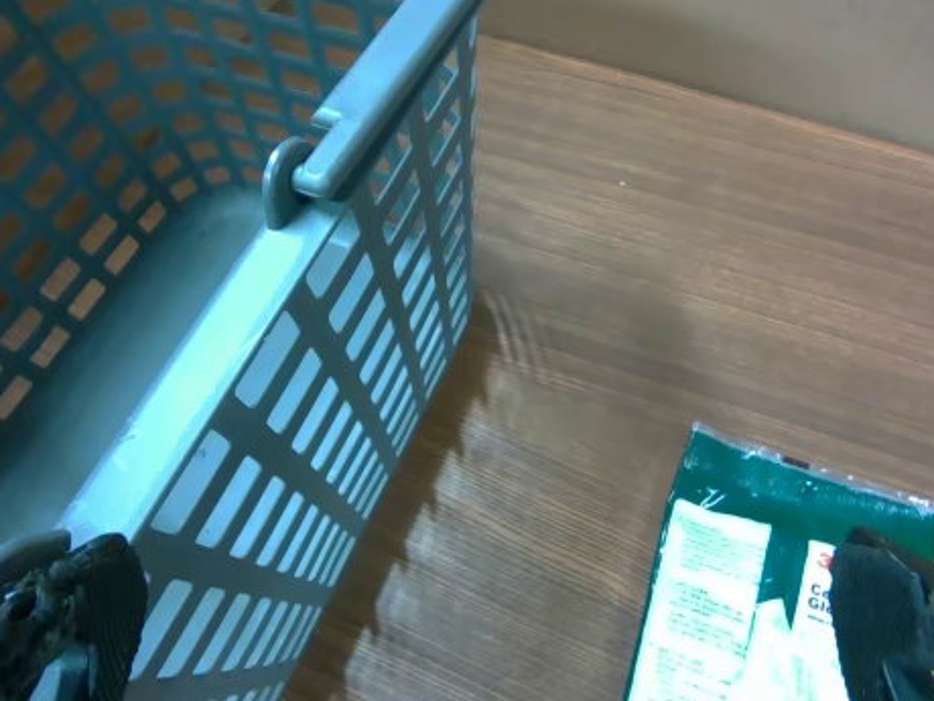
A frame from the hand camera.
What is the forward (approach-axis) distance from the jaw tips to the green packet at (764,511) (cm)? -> The green packet at (764,511): 21.0 cm.
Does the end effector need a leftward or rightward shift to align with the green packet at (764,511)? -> The green packet at (764,511)? right.
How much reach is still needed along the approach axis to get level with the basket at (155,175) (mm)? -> Roughly 374 mm ahead of the tips.
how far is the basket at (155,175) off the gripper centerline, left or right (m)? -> 0.227 m left, roughly.
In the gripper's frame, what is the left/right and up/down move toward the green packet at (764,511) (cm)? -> Shift 15.0 cm right and 17.1 cm down.
